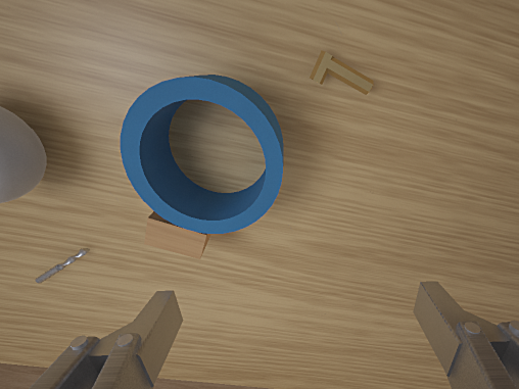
1. Do I correct left or right to get aligned with the drill bit at pixel x=61, y=265?
(A) left
(B) right
A
2. How much left-right adjustment before the fingers are lined up with the spot at x=220, y=299?
(A) 7.9 centimetres to the left
(B) 7.9 centimetres to the right
A
3. In the image seen by the wrist camera, must the arm shift upward or downward to aim at the ball at pixel x=1, y=154?
(A) up
(B) down
A
4. What translation, sideways and vertical only, points the jaws at the hex key at pixel x=339, y=73?
(A) 3.0 centimetres to the right, then 8.8 centimetres down
(B) 3.0 centimetres to the left, then 8.8 centimetres down
(C) 3.0 centimetres to the right, then 8.8 centimetres up
(D) 3.0 centimetres to the left, then 8.8 centimetres up
C
5. How much more must the gripper move forward for its fingers to be level with the drill bit at pixel x=61, y=265?
(A) 5.9 centimetres
(B) 12.4 centimetres
B
6. Which of the spot at x=121, y=209 and the block at pixel x=174, y=237 is closer to the fingertips?
(A) the block at pixel x=174, y=237
(B) the spot at x=121, y=209
A
7. Relative to where the hand is now, is the roll of tape at pixel x=166, y=175 left or right?
(A) left
(B) right
A
8. Report the horizontal and vertical correction that brings the gripper in line with the spot at x=324, y=96.
(A) 2.2 centimetres to the right, then 7.3 centimetres down
(B) 2.2 centimetres to the right, then 7.3 centimetres up
(C) 2.2 centimetres to the left, then 7.3 centimetres down
(D) 2.2 centimetres to the left, then 7.3 centimetres up
B
